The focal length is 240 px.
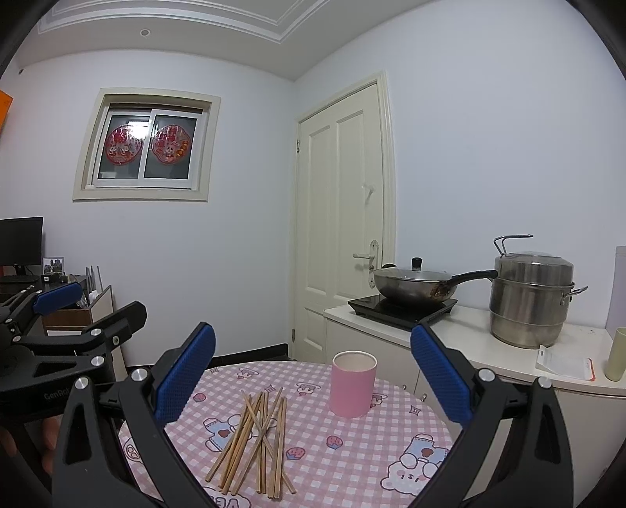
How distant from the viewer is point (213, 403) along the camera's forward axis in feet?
1.238

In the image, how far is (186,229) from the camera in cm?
150.0

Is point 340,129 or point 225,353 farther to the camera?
point 225,353

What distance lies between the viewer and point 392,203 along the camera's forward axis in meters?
1.159

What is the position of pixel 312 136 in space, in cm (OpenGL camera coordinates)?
(0.3, 90.9, -170.7)

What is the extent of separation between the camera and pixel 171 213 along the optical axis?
1.433 metres

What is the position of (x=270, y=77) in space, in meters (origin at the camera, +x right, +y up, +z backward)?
(-0.377, 1.613, -1.748)

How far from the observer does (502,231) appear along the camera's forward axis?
72.7 centimetres

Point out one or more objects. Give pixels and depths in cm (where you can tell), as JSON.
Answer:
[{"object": "lidded wok", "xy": [414, 287], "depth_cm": 68.3}, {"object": "steel steamer pot", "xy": [528, 301]}, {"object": "pink checked cloth", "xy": [352, 449], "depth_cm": 28.1}, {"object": "white counter", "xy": [469, 336], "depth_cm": 55.2}, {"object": "pink cup", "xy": [353, 383], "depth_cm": 35.9}, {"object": "pale cup", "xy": [616, 353]}]

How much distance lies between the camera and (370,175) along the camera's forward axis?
1.273m

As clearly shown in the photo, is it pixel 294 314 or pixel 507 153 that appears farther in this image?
pixel 294 314

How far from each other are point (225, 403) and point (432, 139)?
1254mm

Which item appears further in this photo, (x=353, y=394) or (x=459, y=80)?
(x=459, y=80)

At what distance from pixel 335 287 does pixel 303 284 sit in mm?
366

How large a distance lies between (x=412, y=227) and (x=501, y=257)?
0.559 metres

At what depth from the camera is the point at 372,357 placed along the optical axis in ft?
1.344

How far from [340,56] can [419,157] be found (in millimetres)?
1180

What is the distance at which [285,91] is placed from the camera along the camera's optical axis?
184.5 cm
